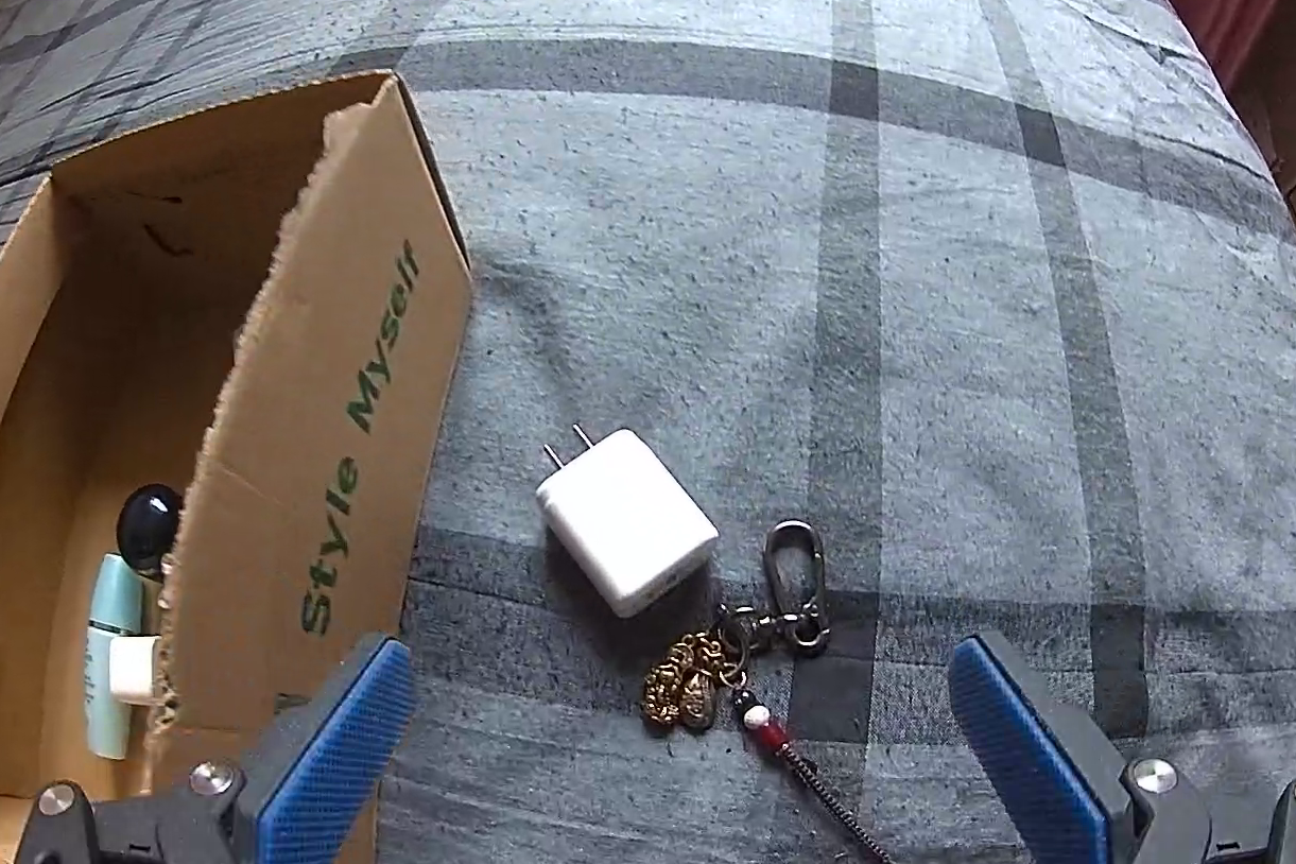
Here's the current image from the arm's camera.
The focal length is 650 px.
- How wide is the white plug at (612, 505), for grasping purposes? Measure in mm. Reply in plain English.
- Maybe 42 millimetres.
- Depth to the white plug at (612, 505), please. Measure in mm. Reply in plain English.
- Approximately 211 millimetres.
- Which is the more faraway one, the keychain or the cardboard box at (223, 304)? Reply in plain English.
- The cardboard box is more distant.
